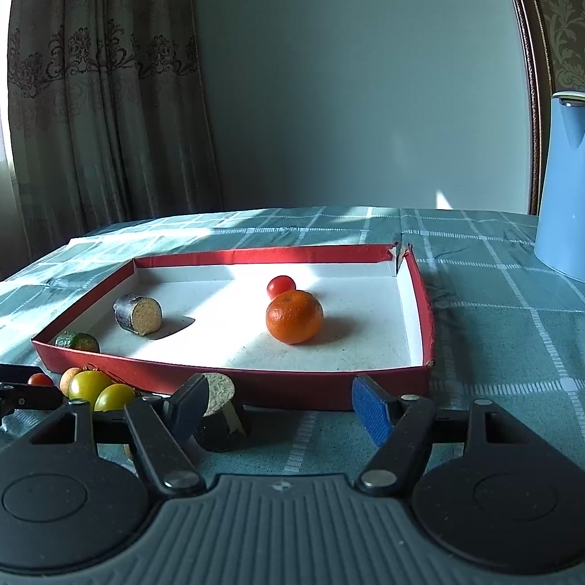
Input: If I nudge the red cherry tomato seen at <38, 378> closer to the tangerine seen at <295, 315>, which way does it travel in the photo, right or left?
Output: right
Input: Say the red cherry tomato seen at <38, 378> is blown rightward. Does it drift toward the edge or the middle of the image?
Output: the middle
